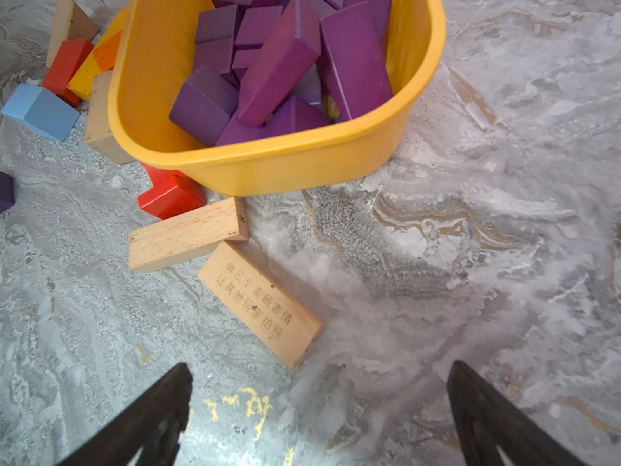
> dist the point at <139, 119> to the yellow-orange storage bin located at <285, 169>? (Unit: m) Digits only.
0.084
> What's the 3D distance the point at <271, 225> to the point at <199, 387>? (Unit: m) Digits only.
0.096
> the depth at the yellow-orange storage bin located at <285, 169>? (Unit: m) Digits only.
0.130
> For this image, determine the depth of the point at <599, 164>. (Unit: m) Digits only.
0.138
